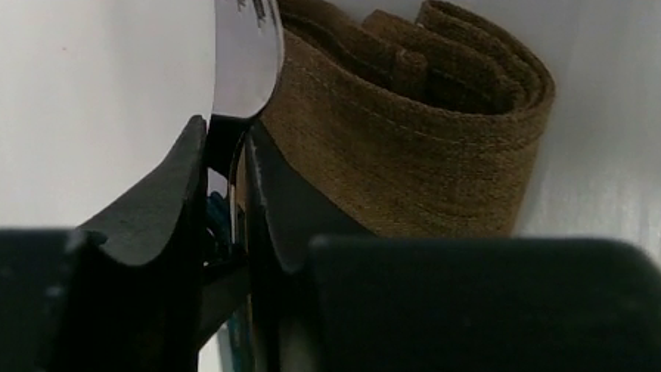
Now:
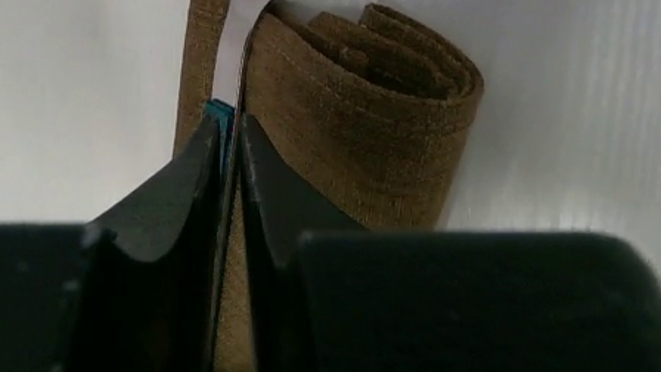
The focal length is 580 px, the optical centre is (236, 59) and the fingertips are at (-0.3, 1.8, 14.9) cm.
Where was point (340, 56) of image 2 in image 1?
[396, 60]
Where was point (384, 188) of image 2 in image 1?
[455, 209]
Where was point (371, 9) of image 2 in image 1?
[427, 6]
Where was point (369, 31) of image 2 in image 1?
[426, 31]
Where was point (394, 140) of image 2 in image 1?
[462, 161]
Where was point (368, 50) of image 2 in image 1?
[426, 51]
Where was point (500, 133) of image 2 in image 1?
[580, 133]
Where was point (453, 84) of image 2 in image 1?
[520, 88]
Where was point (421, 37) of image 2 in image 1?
[483, 35]
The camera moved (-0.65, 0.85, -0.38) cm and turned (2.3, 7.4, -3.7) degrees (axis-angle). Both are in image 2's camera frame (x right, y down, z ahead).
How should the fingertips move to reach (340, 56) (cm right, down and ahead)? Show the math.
Match in image 1: (396, 60)
Lens distortion: small
Corrected for the turn = (396, 60) rotated by (-2.3, -7.4, 3.7) degrees = (317, 91)
Shift in y = 91 - 56 = 35 px
Pixels from centre = 91 - 59 = 32 px
Depth = (focal length · move down - pixels from centre · move ahead) / shift = (580 · 0.85 - 32 · (-0.38)) / 35 = (493 - (-12.16)) / 35 = 505.16 / 35 = 14.4 cm
Right of the camera = (x - centre x) · depth / focal length = (340 - 236) · 14.4 / 580 = 2.6 cm
Down from the camera = (y - centre y) · depth / focal length = (56 - 59) · 14.4 / 580 = -0.1 cm
Offset = (right, down, depth) - fingertips = (2.6, -0.1, 14.4) - (-0.3, 1.8, 14.9) = (2.9, -1.9, -0.5) cm
Is that point where the fingertips would close? maybe
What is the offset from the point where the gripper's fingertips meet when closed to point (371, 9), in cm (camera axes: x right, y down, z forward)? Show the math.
Match in image 1: (427, 6)
Lens distortion: small
Corrected for the turn = (427, 6) rotated by (-2.3, -7.4, 3.7) degrees = (349, 40)
Shift in y = 40 - 9 = 31 px
Pixels from centre = 40 - 59 = -19 px
Depth = (focal length · move down - pixels from centre · move ahead) / shift = (580 · 0.85 - (-19) · (-0.38)) / 31 = (493 - 7.22) / 31 = 485.78 / 31 = 15.7 cm
Right of the camera = (x - centre x) · depth / focal length = (371 - 236) · 15.7 / 580 = 3.7 cm
Down from the camera = (y - centre y) · depth / focal length = (9 - 59) · 15.7 / 580 = -1.4 cm
Offset = (right, down, depth) - fingertips = (3.7, -1.4, 15.7) - (-0.3, 1.8, 14.9) = (4.0, -3.2, 0.8) cm
Is that point where the fingertips would close? no
